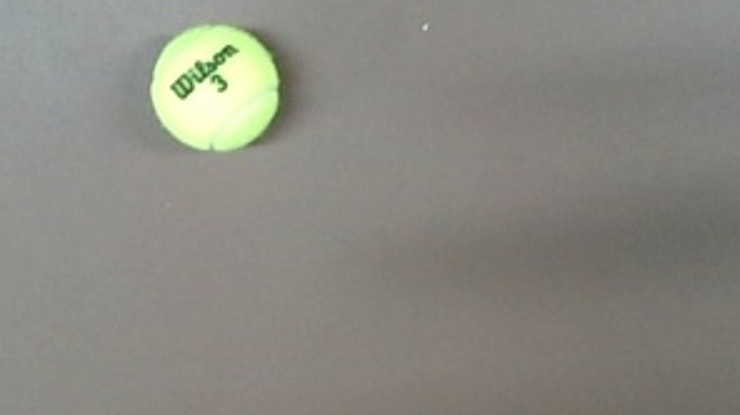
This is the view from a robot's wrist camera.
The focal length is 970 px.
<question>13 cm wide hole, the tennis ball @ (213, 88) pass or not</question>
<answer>Yep.</answer>
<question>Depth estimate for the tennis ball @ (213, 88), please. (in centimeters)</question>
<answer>50.6 cm.</answer>
